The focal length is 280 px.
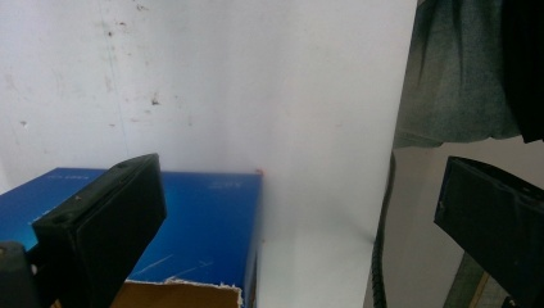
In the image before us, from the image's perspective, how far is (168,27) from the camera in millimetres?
269

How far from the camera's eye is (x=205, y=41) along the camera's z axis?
0.273 metres

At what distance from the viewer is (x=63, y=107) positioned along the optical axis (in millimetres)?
301

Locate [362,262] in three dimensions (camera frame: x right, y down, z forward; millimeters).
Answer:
(118, 142, 363)

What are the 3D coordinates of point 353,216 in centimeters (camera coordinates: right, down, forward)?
(9.9, 7.5, 33.8)

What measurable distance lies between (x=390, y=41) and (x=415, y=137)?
0.201 m

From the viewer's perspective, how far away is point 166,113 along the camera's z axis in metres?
0.300

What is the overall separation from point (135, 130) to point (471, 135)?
0.458 m

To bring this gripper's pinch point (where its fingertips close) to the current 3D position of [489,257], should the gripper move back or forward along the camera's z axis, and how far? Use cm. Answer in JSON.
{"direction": "back", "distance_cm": 3.8}

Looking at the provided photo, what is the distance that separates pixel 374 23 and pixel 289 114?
11.9cm

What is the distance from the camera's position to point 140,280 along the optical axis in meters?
0.175

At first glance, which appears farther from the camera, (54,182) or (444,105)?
(444,105)

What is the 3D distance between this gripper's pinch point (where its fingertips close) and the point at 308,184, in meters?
0.215

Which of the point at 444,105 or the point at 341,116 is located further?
the point at 444,105

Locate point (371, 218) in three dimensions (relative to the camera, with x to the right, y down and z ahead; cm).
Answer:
(12.1, 7.9, 33.9)

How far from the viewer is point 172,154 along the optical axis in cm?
31.6

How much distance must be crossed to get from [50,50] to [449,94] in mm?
478

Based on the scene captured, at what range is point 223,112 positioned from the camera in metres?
0.297

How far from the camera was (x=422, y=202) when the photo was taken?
1030 mm

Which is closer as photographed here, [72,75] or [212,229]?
[212,229]

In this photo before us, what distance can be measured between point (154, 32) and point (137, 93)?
0.211 ft

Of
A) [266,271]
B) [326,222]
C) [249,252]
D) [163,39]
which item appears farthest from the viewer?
[266,271]

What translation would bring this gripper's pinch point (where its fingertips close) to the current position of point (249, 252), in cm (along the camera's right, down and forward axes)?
(-2.7, 6.6, 9.7)

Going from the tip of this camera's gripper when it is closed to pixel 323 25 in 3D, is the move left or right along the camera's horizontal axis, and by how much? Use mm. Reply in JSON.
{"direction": "right", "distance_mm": 40}

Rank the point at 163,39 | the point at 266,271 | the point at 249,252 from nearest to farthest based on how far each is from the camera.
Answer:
the point at 249,252 → the point at 163,39 → the point at 266,271

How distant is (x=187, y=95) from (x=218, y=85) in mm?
35

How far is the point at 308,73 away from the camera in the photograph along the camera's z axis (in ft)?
0.922
